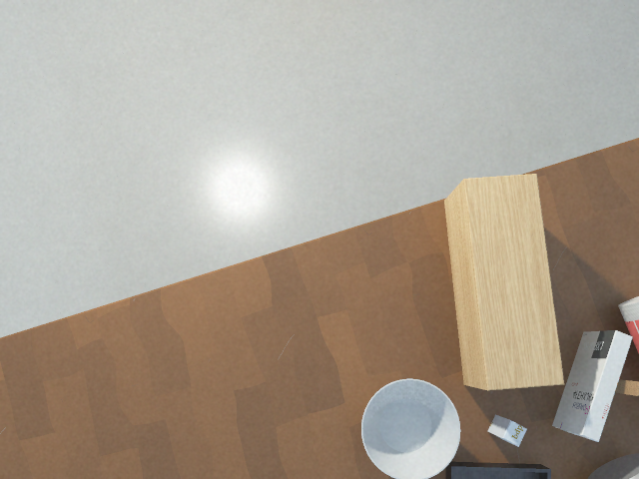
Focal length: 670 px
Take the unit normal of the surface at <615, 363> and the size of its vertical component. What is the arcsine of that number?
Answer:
90 degrees.
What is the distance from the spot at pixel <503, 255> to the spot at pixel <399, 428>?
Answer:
18.6 centimetres.
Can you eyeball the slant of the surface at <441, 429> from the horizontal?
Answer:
59 degrees.
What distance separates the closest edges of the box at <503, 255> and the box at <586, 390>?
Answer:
3.2 centimetres.
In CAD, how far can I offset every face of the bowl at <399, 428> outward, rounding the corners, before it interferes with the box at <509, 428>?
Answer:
3.4 centimetres.
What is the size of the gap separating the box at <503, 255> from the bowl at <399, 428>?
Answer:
2.4 centimetres.
